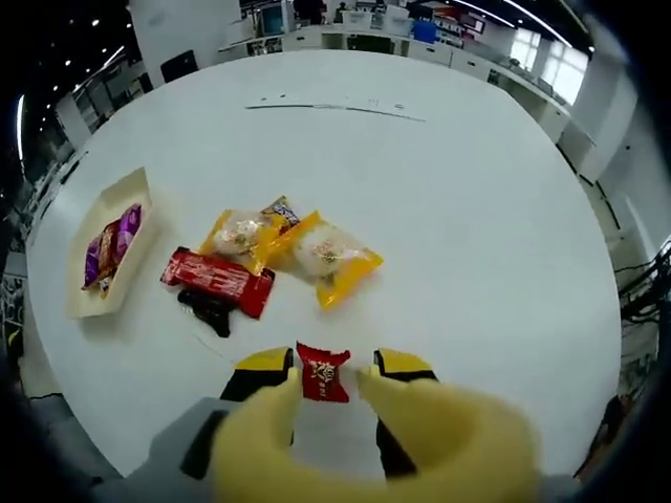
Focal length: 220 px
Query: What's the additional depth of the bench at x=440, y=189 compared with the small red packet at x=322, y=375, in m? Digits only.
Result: 0.09
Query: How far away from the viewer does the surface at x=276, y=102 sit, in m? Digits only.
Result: 0.30
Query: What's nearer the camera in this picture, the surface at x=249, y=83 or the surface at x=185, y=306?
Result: surface at x=185, y=306
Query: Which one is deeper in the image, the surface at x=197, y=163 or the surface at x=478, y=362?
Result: surface at x=197, y=163
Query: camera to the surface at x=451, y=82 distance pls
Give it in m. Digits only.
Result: 0.41
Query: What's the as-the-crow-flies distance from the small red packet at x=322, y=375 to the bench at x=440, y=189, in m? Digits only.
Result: 0.20
